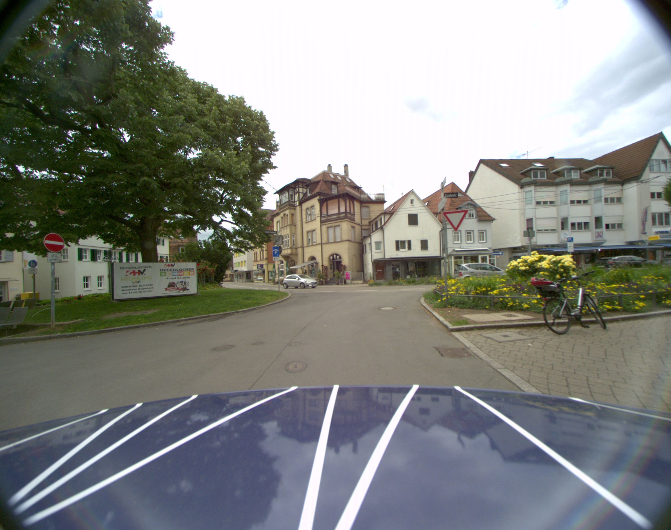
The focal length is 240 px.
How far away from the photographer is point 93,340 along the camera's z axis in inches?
268

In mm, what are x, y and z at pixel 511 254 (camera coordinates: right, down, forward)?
(21290, -1568, 28735)

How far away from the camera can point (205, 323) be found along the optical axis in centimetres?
809

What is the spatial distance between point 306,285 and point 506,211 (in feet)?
84.2

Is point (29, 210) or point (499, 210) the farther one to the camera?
point (499, 210)

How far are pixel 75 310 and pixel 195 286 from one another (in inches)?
179

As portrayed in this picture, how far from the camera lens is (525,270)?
9.84 m

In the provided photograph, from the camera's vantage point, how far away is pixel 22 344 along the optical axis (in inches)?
253

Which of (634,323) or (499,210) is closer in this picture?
(634,323)

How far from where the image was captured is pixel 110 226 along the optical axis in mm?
14292

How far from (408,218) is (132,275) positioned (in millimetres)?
23815

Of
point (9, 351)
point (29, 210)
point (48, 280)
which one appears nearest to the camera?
point (9, 351)

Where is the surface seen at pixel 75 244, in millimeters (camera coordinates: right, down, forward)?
(-9762, -872, 8797)

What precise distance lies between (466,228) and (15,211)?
32.2 metres

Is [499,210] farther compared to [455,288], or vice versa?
[499,210]

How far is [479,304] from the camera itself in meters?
7.33

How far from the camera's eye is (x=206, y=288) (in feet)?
72.3

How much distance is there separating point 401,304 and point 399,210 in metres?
18.4

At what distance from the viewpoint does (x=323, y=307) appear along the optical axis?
9842 millimetres

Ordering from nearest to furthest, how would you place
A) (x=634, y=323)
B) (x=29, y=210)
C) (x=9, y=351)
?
(x=634, y=323)
(x=9, y=351)
(x=29, y=210)

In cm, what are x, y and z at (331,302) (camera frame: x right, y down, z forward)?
(-26, 168, 1133)

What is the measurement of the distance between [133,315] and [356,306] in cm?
875

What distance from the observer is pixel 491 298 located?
22.7ft
